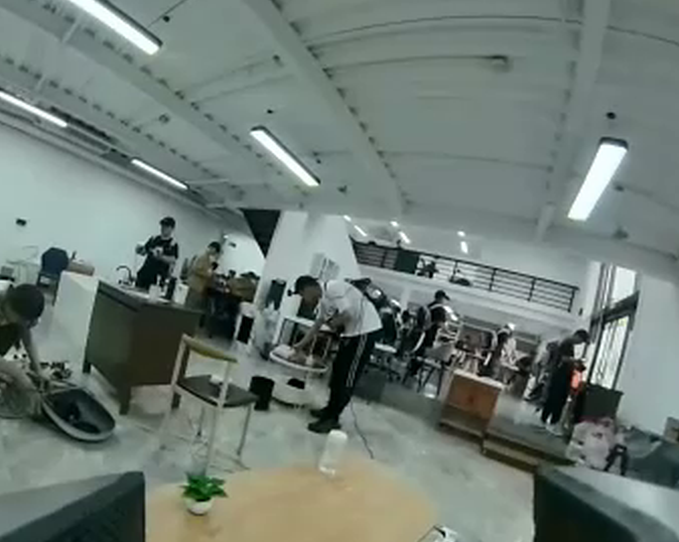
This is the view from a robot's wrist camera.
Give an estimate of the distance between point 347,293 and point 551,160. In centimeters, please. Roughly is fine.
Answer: 218 centimeters
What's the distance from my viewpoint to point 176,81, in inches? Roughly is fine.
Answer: 112 inches
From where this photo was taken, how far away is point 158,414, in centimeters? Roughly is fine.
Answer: 173 centimeters
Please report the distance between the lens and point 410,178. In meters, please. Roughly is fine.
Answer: 3.68 meters
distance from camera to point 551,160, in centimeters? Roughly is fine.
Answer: 236 centimeters
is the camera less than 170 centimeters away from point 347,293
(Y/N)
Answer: N
